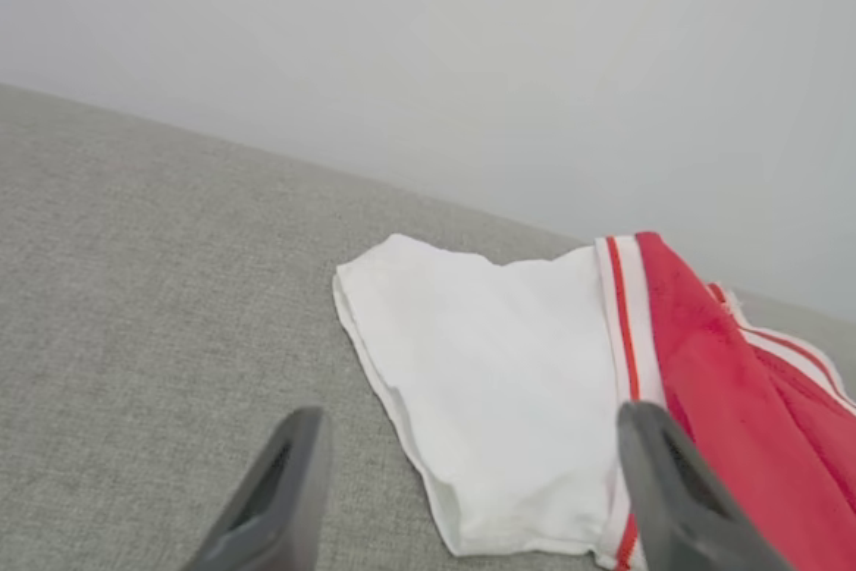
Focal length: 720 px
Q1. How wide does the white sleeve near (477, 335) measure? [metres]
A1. 0.09m

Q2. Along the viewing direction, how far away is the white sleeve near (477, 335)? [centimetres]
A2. 26cm

